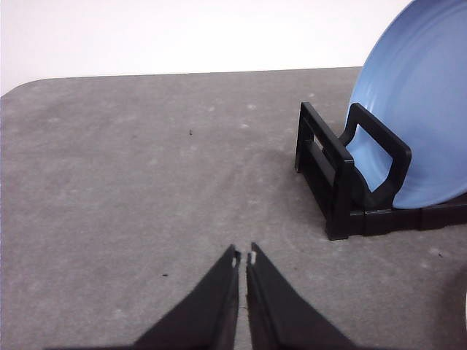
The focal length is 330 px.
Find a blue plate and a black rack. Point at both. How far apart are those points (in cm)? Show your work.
Blue plate: at (411, 84), depth ~ 33.4 cm
Black rack: at (354, 211), depth ~ 28.4 cm
Offset across the image ~ 14.2 cm
Depth offset = 33.4 - 28.4 = 5.0 cm
Straight-line distance = sqrt(offset across the image**2 + depth offset**2) = sqrt(14.2**2 + 5.0**2) = 15.1 cm
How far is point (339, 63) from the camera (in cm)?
71.0
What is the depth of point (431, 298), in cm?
23.6
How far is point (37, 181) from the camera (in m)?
0.374
